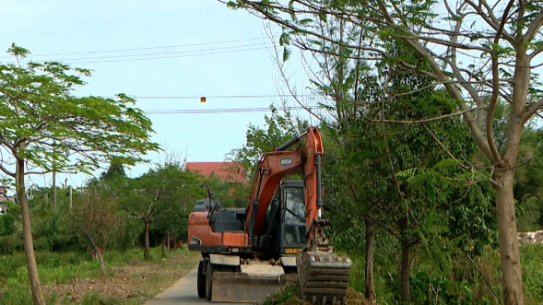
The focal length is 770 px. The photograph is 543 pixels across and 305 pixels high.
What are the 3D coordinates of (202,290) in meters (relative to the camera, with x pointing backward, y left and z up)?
(-20.12, 1.82, -3.62)

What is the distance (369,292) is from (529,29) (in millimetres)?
9613

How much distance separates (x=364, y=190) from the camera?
1487cm

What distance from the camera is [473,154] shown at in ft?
45.4

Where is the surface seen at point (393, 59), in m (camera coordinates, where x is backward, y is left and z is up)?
(-10.08, -1.58, 1.21)

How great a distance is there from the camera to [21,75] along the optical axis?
14075 millimetres

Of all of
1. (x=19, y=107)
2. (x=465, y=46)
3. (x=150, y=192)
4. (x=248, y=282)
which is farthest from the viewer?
(x=150, y=192)

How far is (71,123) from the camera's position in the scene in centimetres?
1461

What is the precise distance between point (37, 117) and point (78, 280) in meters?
11.9

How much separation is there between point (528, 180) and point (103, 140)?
116ft

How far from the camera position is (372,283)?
18.0m

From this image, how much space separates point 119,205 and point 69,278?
8.44 metres

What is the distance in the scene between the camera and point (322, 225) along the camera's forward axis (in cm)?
1288

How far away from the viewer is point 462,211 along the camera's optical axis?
13.8 metres

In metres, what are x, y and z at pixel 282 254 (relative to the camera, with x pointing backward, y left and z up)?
(-18.16, -0.25, -2.40)

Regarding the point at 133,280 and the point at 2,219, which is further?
the point at 2,219

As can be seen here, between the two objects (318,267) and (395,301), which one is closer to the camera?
(318,267)

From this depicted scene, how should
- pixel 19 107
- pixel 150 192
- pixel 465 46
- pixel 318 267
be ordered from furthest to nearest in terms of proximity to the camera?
pixel 150 192 → pixel 19 107 → pixel 318 267 → pixel 465 46

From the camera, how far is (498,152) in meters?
9.52

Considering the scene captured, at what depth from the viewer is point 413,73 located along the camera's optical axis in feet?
36.6

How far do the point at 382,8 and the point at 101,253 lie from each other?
77.9 feet

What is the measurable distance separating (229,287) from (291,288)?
1857 mm

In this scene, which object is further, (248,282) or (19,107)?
(248,282)
